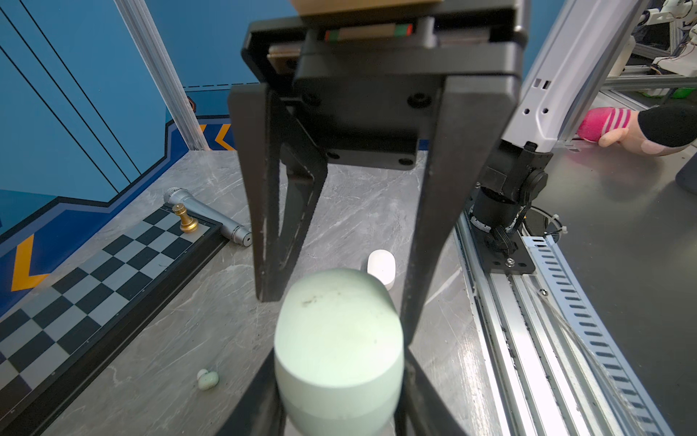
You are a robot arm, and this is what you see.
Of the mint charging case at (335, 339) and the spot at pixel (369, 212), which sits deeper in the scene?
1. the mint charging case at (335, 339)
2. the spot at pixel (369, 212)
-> 2
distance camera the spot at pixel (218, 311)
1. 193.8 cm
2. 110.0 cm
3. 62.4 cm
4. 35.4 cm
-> 4
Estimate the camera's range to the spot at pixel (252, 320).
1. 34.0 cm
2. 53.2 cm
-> 1
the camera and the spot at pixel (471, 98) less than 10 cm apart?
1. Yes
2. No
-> 1
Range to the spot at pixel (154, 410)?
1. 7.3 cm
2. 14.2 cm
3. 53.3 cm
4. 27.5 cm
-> 4
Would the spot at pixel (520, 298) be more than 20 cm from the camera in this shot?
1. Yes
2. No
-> 1
